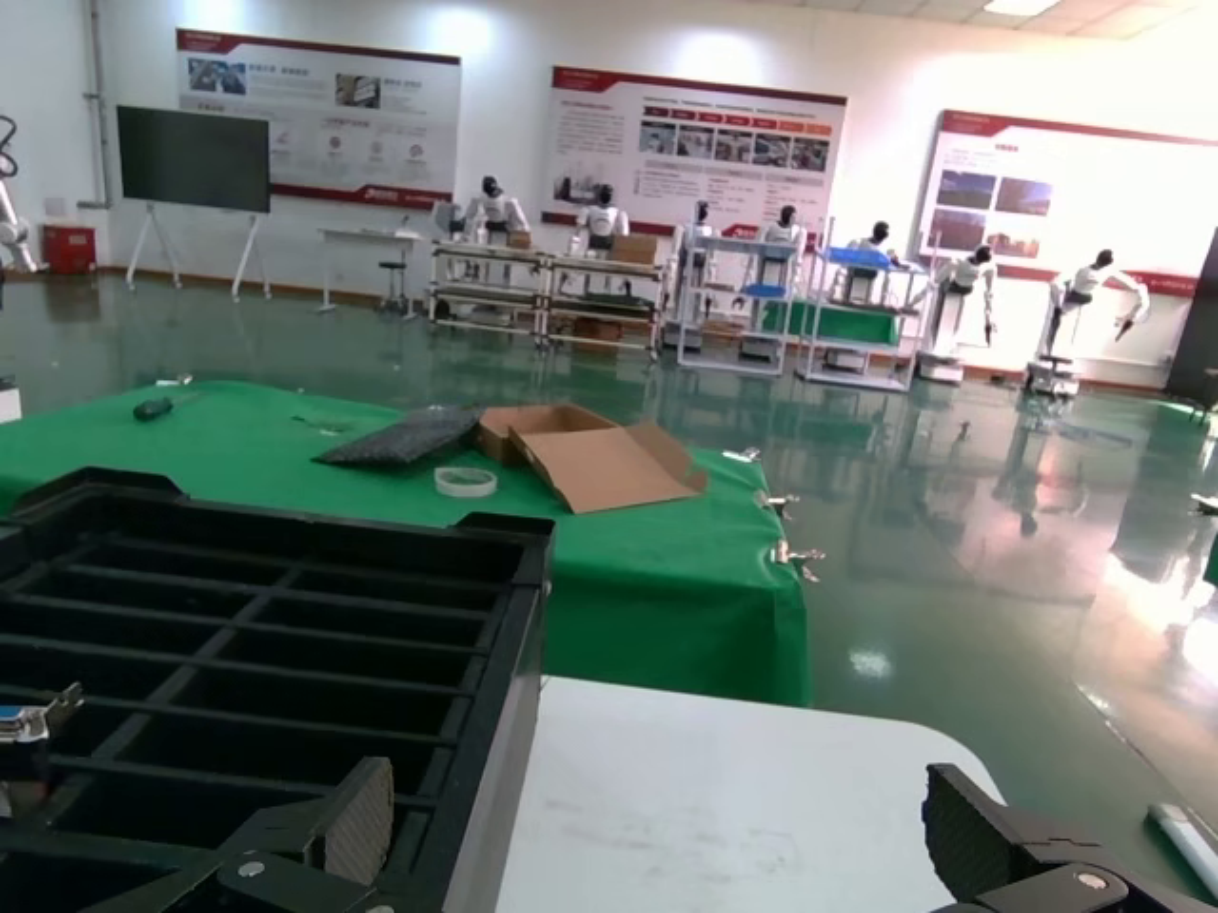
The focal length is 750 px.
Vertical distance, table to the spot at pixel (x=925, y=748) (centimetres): 0.0
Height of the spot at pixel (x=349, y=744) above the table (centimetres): 12.4
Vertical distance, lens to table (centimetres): 35.4
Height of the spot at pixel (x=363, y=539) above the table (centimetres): 14.8
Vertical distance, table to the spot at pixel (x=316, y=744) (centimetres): 12.1
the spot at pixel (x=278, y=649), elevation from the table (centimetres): 12.1
